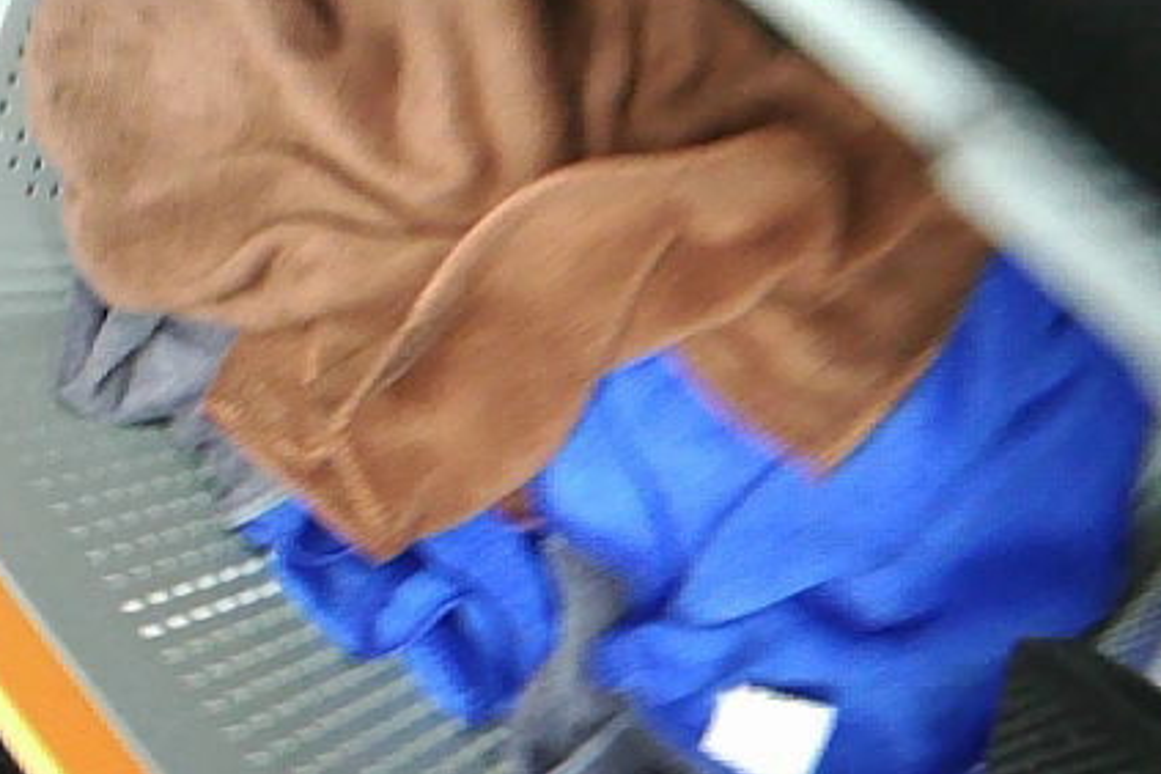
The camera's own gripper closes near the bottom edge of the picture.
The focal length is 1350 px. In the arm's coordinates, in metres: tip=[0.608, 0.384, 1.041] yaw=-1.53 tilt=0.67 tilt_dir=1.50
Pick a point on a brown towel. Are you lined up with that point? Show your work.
Brown towel: at (388, 108)
Going straight down, the gripper lands at: (1095, 307)
Offset right in the image ≈ -0.179 m
Offset up in the image ≈ 0.031 m
Image right, in the arm's axes = (cos(yaw), sin(yaw)) = (cos(-1.53), sin(-1.53)) = (0.041, -0.999)
Image up, in the arm's axes = (-sin(yaw), cos(yaw)) = (0.999, 0.041)
Move = offset right · image right + offset up · image up = -0.179 · (0.041, -0.999) + 0.031 · (0.999, 0.041) = (0.024, 0.180) m
Target = tip + move = (0.608, 0.384) + (0.024, 0.180) = (0.632, 0.564) m
Length of the move = √(0.024² + 0.180²) = 0.182 m
Lined up (within 0.02 m)? 0.182 ≥ 0.02, so no
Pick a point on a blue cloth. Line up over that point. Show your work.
Blue cloth: at (871, 588)
Going straight down, the gripper lands at: (1095, 307)
Offset right in the image ≈ -0.035 m
Offset up in the image ≈ -0.071 m
Image right, in the arm's axes = (cos(yaw), sin(yaw)) = (cos(-1.53), sin(-1.53)) = (0.041, -0.999)
Image up, in the arm's axes = (-sin(yaw), cos(yaw)) = (0.999, 0.041)
Move = offset right · image right + offset up · image up = -0.035 · (0.041, -0.999) + (-0.071) · (0.999, 0.041) = (-0.072, 0.032) m
Target = tip + move = (0.608, 0.384) + (-0.072, 0.032) = (0.536, 0.416) m
Length of the move = √((-0.072)² + 0.032²) = 0.079 m
Lined up already (within 0.02 m)? 0.079 ≥ 0.02, so no
